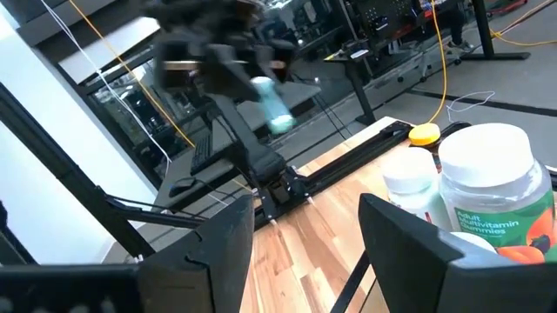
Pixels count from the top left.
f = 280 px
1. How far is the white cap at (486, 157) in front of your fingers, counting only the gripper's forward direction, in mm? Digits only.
67
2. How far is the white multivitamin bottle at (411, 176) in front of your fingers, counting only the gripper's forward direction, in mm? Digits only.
112
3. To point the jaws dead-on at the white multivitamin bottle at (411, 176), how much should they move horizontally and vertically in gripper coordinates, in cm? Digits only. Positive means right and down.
9.2, 4.0
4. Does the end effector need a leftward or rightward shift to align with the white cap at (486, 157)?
right
